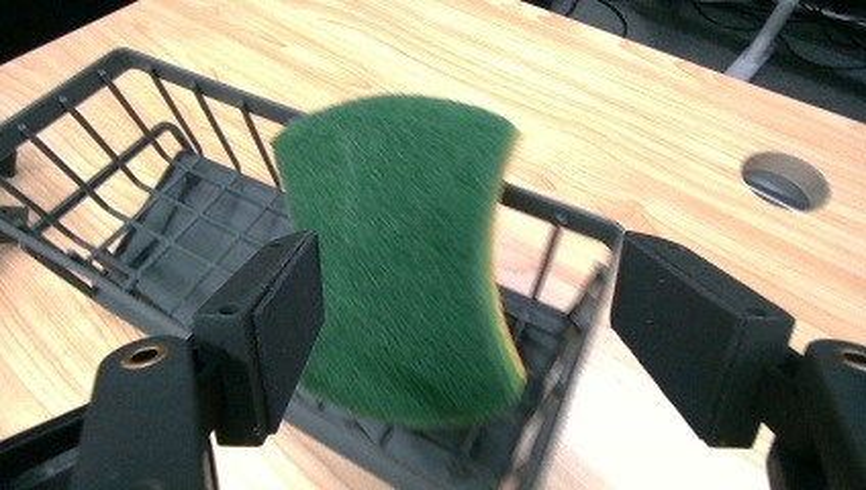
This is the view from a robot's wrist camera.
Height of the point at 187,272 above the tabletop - 3 cm
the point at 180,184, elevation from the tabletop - 4 cm
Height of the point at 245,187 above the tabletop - 4 cm
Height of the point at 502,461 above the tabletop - 3 cm
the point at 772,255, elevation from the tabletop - 0 cm
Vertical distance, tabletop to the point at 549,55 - 0 cm
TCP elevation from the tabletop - 12 cm
